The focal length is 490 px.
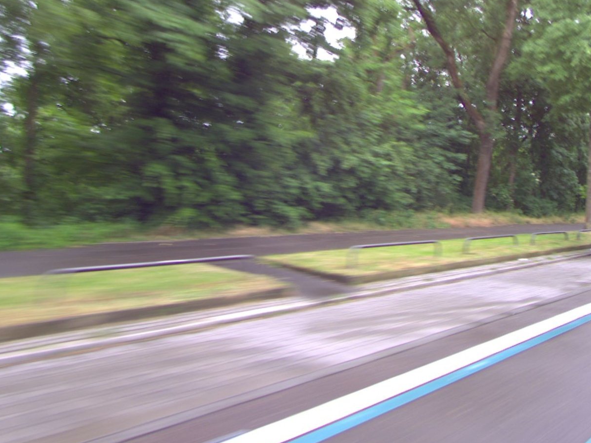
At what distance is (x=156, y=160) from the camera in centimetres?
1260

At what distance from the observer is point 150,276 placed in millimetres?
7505

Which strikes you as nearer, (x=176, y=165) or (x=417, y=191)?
(x=176, y=165)

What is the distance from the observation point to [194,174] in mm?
13072

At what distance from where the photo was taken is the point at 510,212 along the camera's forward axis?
26.8 metres

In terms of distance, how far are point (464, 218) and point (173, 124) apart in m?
14.8

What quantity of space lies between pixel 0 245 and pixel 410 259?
8.34m

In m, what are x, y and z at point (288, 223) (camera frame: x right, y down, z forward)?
(-0.25, 0.06, 15.67)

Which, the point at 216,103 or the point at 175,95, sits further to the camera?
the point at 216,103

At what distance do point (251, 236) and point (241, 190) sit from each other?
1479mm

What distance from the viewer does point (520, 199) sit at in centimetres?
2971

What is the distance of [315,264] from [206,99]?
755cm

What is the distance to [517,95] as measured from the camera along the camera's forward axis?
3042cm

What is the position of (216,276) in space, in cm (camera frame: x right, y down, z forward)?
(-122, 81, 754)

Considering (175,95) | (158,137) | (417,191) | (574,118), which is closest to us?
(158,137)

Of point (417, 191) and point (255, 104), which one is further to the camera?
point (417, 191)

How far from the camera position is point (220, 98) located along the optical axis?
12.8 meters

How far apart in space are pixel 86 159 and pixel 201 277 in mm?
9611

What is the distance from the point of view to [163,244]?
11.5 meters

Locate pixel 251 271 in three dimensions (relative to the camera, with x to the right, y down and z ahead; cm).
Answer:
(-75, 82, 825)

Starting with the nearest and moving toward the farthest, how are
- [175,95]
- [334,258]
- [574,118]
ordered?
[334,258]
[175,95]
[574,118]

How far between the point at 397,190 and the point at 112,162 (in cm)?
1064

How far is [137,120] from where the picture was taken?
11.7 m
